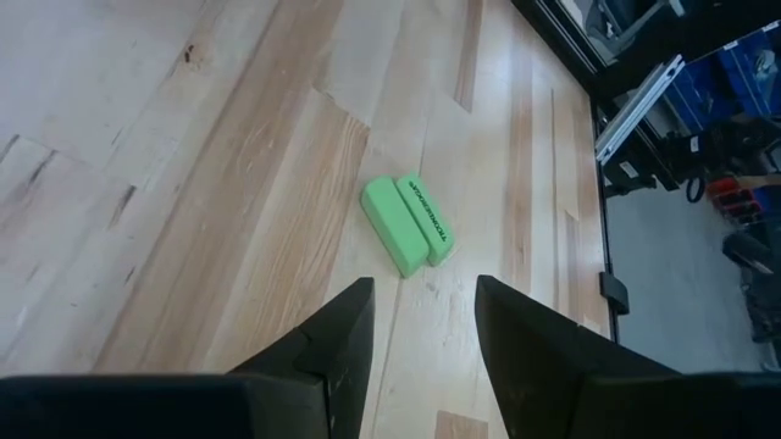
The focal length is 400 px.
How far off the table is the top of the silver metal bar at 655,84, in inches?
4.1 inches

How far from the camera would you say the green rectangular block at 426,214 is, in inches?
9.7 inches

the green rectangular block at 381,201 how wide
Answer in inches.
0.9 inches

